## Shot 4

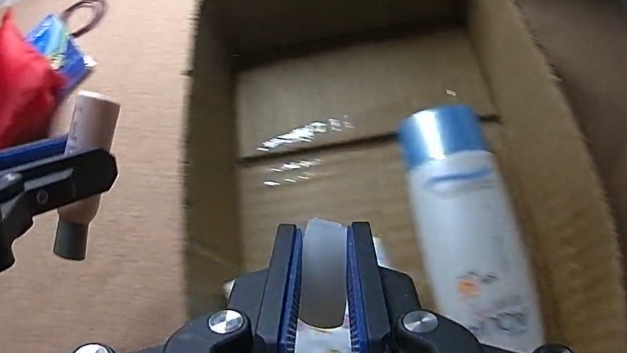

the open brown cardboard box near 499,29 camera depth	8.8 inches
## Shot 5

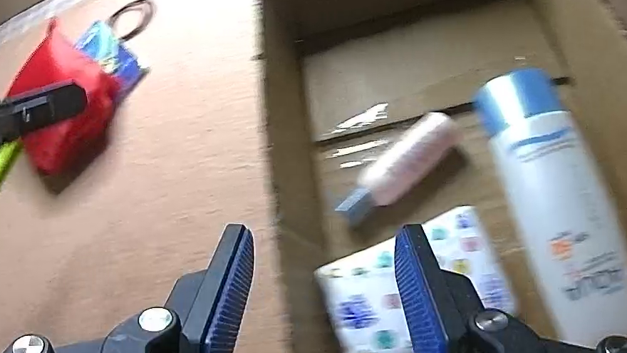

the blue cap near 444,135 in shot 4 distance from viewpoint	8.3 inches
